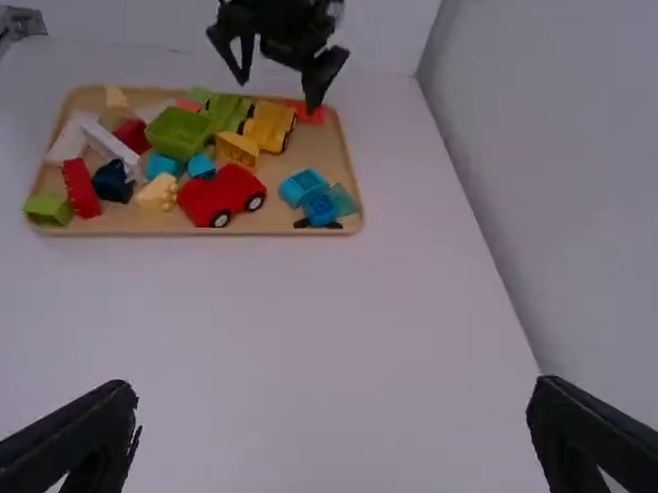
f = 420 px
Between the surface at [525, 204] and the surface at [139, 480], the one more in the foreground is the surface at [139, 480].
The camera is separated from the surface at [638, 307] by 36.6 centimetres.
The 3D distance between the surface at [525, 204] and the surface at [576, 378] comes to 21.1 centimetres.
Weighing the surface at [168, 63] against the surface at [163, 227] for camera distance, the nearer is the surface at [163, 227].
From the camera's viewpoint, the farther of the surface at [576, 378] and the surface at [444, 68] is the surface at [444, 68].
